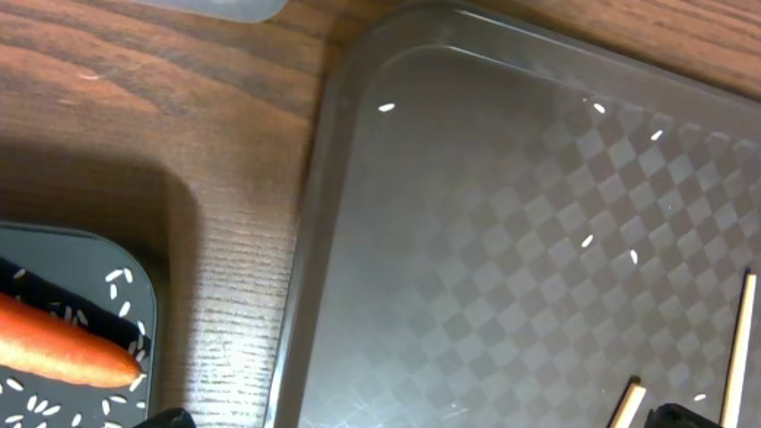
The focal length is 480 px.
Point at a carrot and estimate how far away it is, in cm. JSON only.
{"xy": [8, 335], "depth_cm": 16.8}
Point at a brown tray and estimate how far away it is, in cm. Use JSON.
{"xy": [554, 196], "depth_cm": 22.4}
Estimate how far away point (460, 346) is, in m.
0.227
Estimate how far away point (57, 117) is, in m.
0.178
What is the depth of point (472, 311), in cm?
22.5
